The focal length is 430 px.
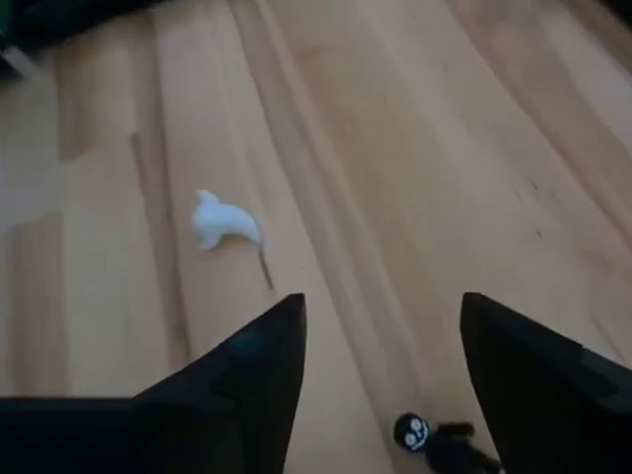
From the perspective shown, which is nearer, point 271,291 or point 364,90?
point 271,291

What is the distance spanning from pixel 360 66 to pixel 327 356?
15.4 centimetres

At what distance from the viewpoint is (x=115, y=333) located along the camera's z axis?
19.2 centimetres

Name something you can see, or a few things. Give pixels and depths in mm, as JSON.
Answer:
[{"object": "white trinket", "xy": [223, 221], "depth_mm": 200}, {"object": "small black skull trinket", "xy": [424, 432], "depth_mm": 141}]

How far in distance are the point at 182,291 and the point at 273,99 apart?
0.113m

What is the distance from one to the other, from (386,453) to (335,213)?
0.100m

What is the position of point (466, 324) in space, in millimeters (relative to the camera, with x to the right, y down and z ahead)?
(36, 21, 101)

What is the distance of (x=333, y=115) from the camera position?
220 mm

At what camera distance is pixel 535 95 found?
19.8 cm

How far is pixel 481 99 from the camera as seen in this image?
20.4 centimetres

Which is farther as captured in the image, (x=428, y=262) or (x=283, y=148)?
(x=283, y=148)

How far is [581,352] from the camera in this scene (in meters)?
0.070

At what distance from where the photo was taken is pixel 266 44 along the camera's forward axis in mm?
254

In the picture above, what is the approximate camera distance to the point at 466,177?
0.616ft

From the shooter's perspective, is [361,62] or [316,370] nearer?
[316,370]

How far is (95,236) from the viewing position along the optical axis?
0.218m

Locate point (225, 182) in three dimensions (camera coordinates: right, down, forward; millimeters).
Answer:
(-44, -27, 216)

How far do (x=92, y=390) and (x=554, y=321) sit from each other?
18.7cm
